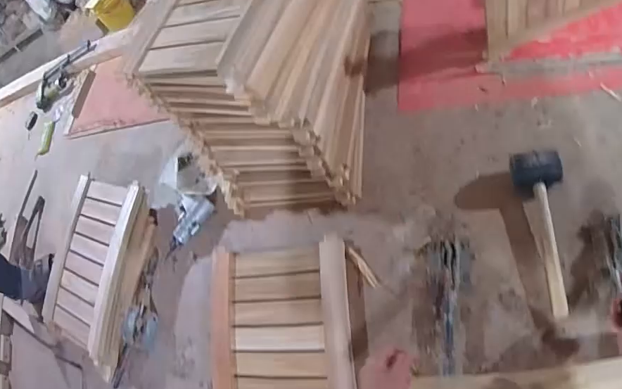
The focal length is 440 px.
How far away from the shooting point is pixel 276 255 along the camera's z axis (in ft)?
2.889

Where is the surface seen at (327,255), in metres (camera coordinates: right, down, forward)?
(0.028, 0.116, 0.837)

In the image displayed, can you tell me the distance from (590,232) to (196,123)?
77.7 cm

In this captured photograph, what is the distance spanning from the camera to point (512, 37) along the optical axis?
2.746 feet

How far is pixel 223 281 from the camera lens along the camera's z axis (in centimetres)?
91.3

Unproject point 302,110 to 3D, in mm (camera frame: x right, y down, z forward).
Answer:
(-16, -136, 712)

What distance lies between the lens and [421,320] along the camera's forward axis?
727 mm

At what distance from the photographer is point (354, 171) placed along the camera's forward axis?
0.858m

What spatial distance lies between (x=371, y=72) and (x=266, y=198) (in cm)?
38.8

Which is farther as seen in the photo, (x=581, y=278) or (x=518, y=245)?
(x=518, y=245)

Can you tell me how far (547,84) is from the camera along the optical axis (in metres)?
0.798

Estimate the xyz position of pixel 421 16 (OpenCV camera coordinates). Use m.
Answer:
(0.271, -0.465, 1.036)

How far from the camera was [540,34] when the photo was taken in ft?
2.765

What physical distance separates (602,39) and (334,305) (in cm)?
82.5

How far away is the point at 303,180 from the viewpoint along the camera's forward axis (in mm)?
874

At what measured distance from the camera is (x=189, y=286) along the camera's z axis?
961 millimetres

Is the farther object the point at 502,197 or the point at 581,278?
the point at 502,197

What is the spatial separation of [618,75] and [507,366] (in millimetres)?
658

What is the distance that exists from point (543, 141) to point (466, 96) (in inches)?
7.97

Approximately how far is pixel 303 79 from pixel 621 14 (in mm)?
777
